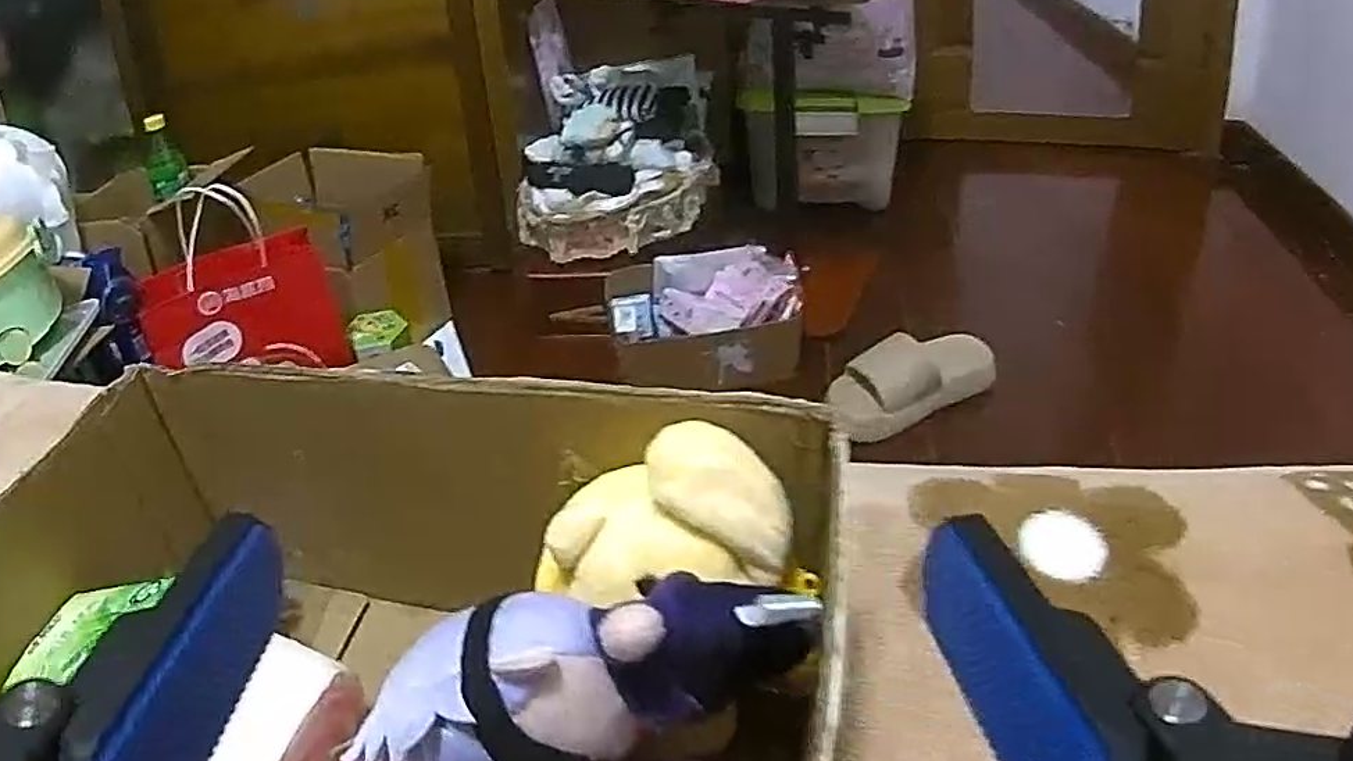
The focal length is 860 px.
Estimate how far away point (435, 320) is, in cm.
126.8
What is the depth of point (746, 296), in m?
1.090
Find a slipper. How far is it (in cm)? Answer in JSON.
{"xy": [896, 383], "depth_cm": 97.9}
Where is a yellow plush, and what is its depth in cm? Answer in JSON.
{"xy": [703, 508], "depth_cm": 21.1}
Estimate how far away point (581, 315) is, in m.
1.218
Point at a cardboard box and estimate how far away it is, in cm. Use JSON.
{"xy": [410, 496], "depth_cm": 27.5}
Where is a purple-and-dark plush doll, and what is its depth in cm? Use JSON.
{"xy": [518, 697], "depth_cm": 16.2}
